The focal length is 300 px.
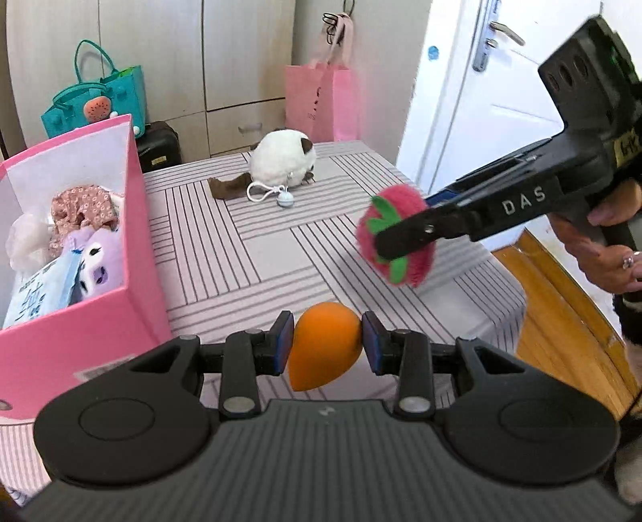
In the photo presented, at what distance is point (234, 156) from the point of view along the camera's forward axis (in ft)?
1.426

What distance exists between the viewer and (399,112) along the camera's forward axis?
0.645m

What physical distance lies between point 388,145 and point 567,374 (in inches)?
46.07

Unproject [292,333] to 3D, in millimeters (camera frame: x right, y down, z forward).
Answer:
(-17, 44, 151)

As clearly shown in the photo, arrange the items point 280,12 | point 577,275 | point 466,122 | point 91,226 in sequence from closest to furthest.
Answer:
point 91,226
point 466,122
point 280,12
point 577,275

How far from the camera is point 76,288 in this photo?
0.187 metres

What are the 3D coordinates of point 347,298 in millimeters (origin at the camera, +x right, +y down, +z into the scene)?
(21, 45, 269)

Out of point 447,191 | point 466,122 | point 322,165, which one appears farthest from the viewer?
point 466,122

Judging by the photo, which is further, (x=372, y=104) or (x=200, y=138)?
(x=200, y=138)

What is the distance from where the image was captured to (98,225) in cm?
24.6

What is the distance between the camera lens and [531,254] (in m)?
1.333

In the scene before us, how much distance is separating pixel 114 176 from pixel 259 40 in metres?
0.872

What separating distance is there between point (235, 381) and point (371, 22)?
2.726 ft

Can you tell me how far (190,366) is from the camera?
3.12 inches

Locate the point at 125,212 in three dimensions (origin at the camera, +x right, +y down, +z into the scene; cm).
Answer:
(-12.2, -2.2, 15.4)

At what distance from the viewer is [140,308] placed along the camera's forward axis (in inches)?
5.20

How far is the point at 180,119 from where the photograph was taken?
3.037 ft

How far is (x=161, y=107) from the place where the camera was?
0.852m

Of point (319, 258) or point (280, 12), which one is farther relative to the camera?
point (280, 12)

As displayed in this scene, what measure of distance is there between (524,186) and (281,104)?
1.197m

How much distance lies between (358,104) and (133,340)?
791 mm

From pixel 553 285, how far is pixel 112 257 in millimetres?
1713

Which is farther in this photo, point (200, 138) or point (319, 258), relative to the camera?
point (200, 138)
